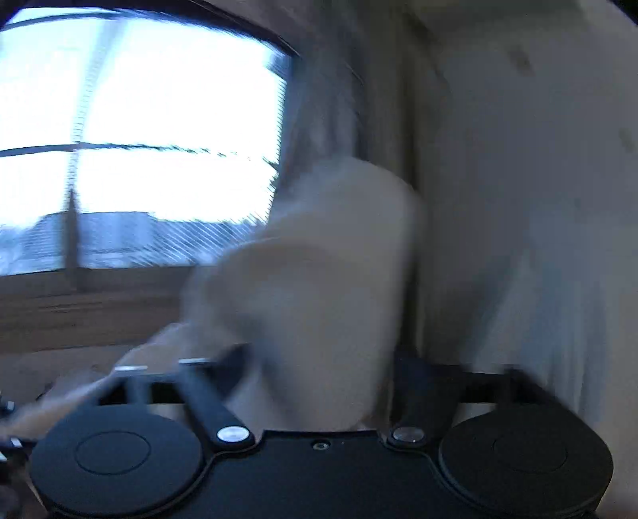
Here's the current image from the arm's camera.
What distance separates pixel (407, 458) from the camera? In camera coordinates, pixel (407, 458) has a depth of 5.2 cm.
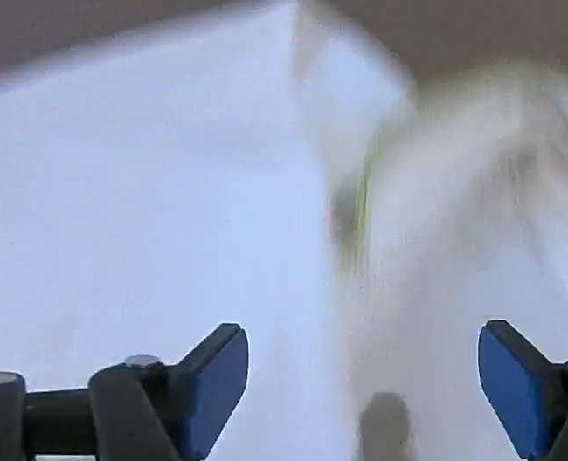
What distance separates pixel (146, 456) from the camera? In camera coordinates, pixel (146, 456) has a depth of 7.4 cm.
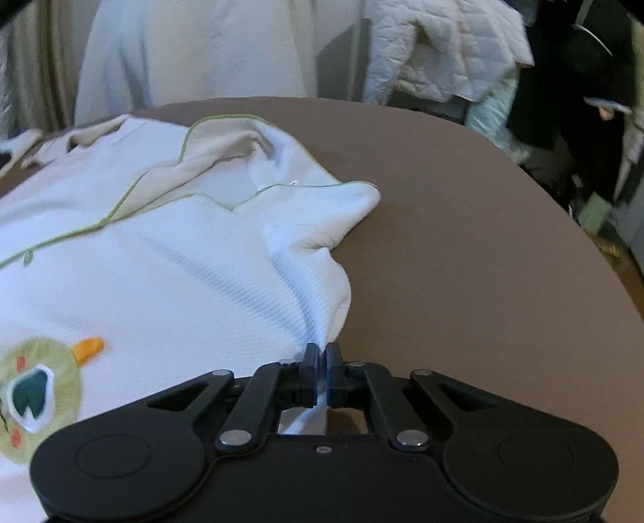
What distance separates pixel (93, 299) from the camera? In camera coordinates, pixel (93, 299) has a depth of 14.4 cm.
